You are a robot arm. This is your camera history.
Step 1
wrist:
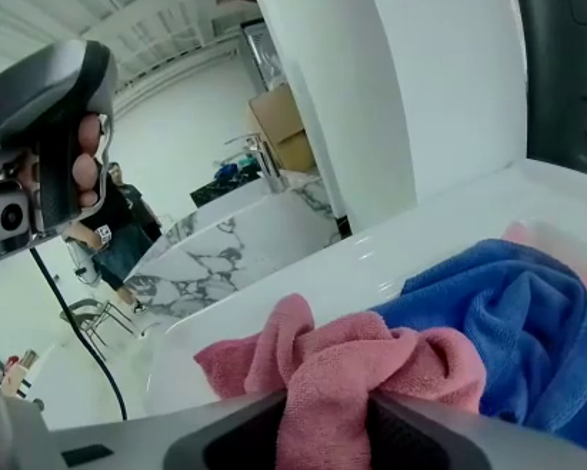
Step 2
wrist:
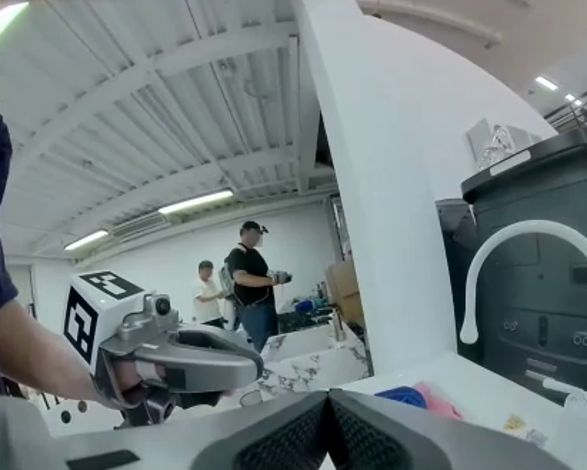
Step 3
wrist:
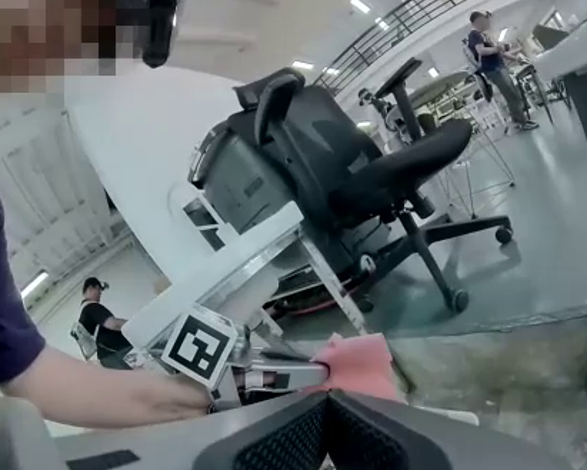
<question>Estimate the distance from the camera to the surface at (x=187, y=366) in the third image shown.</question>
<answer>Estimated at 7.8 inches.</answer>
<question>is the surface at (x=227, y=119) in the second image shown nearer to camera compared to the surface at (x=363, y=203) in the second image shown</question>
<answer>no</answer>
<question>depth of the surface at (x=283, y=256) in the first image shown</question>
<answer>Estimated at 17.6 inches.</answer>
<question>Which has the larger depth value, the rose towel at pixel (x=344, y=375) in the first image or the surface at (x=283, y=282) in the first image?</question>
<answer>The surface at (x=283, y=282) in the first image is the farther one.</answer>
